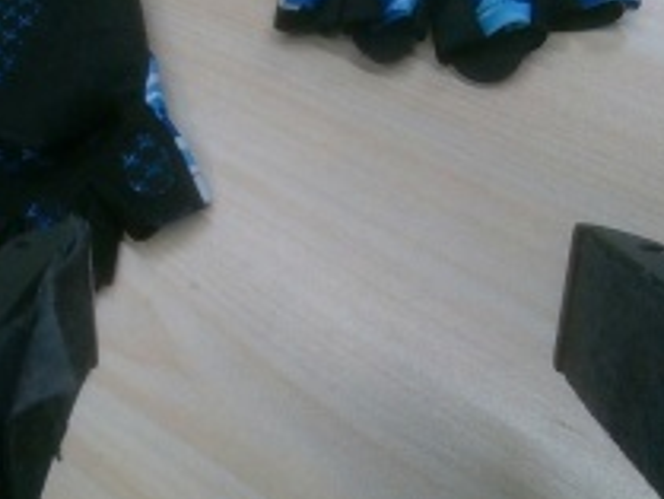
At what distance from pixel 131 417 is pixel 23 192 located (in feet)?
0.21

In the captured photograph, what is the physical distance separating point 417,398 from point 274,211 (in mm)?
54

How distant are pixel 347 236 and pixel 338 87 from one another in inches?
1.81

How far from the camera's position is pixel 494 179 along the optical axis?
161 mm

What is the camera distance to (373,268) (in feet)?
0.50

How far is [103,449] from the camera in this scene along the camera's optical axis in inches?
5.38

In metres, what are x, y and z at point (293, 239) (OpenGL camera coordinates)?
(-0.009, 0.002, -0.158)

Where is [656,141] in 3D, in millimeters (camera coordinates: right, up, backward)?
(72, 25, -162)

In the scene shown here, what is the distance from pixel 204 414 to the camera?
0.14 meters

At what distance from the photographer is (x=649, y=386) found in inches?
3.24

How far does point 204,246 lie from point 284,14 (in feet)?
0.23

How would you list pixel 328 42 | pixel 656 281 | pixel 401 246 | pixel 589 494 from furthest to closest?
pixel 328 42 → pixel 401 246 → pixel 589 494 → pixel 656 281

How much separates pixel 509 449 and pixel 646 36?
112 millimetres

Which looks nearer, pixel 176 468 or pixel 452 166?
pixel 176 468

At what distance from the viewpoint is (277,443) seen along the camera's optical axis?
134 millimetres

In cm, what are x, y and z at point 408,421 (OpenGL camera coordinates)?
(1.4, -3.2, -13.4)

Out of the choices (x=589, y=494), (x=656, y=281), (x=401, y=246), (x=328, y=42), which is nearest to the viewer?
(x=656, y=281)

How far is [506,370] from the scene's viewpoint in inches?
5.39

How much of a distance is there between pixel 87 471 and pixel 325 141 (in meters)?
0.09

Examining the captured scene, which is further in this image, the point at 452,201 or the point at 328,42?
the point at 328,42

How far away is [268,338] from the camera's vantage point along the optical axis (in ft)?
0.48

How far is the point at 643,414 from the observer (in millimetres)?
84

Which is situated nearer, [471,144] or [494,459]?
[494,459]
